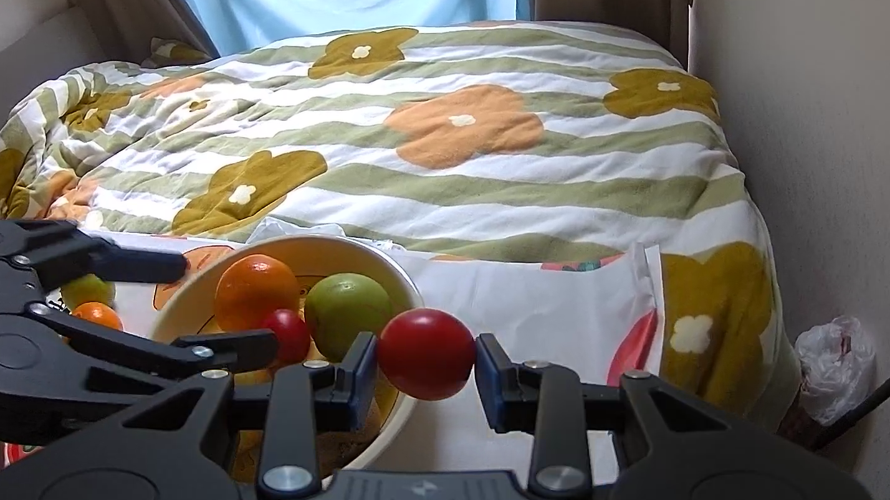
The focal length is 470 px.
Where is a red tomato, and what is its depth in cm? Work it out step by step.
Location: (424, 347)
Edges: (411, 396), (440, 310)
Apparent span = √((440 - 411)² + (396 - 310)²) = 91 px
Actual span ≈ 2.8 cm
Distance from the camera = focal length × actual span / apparent span = 470 × 2.8 / 91 = 14.5 cm
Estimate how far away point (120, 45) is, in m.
1.530
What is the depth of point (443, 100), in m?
0.892
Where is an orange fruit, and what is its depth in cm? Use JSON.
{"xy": [258, 285], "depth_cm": 27.7}
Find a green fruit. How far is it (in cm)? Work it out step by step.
Location: (345, 304)
Edges: (311, 334), (380, 285)
Apparent span = √((380 - 311)² + (334 - 285)²) = 85 px
Actual span ≈ 5.1 cm
Distance from the camera = focal length × actual span / apparent span = 470 × 5.1 / 85 = 28.2 cm
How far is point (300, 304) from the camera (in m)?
0.321
